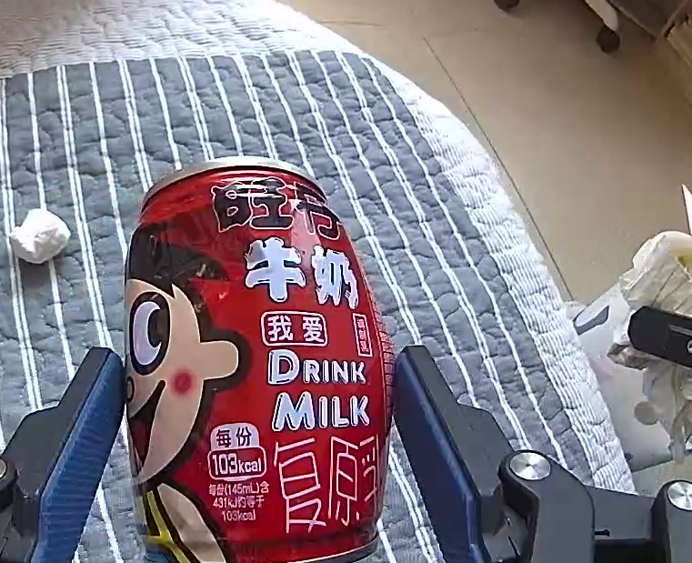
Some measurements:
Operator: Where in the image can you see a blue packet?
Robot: not found
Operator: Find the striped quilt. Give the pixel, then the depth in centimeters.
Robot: (188, 112), 34.0 centimeters
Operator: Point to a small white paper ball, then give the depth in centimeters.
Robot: (40, 235), 25.6 centimeters
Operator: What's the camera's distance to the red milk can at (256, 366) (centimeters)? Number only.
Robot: 9.3
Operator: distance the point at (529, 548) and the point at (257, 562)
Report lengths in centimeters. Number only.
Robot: 4.5
